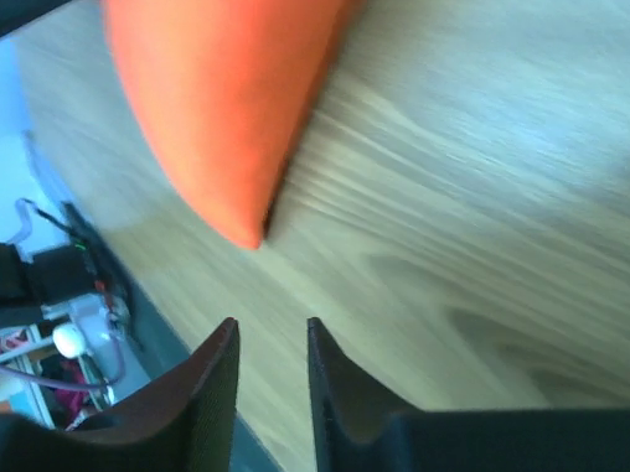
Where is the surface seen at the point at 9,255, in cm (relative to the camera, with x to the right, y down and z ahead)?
(-30.7, 2.0, 47.0)

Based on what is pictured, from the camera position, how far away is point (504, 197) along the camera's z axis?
0.414 feet

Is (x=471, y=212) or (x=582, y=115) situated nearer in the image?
(x=582, y=115)

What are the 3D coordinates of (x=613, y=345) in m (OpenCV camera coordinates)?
(0.069, 0.025, 0.114)

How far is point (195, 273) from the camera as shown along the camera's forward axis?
1.034 ft

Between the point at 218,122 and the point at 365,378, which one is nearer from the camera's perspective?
the point at 365,378

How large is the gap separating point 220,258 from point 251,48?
152mm

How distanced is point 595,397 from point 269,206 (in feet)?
0.462

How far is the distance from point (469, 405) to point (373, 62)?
11.1 centimetres

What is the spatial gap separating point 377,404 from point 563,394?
0.242 ft

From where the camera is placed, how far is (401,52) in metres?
0.139

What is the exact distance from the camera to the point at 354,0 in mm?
143

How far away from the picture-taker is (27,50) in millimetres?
524

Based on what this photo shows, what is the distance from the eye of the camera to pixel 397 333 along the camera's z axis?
6.82 inches

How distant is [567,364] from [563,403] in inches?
0.47

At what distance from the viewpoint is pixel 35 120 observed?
23.98 inches

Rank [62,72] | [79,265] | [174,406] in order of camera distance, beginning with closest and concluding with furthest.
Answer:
1. [174,406]
2. [62,72]
3. [79,265]

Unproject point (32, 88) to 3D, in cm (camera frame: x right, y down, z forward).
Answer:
(-33.3, -17.4, 56.3)

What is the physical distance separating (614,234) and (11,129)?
2.537 feet

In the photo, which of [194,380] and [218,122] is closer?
[194,380]

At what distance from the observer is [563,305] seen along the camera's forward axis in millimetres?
121

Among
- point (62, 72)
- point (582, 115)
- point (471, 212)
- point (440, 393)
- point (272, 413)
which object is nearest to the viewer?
point (582, 115)

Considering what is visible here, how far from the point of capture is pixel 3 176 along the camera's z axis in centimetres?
70.0
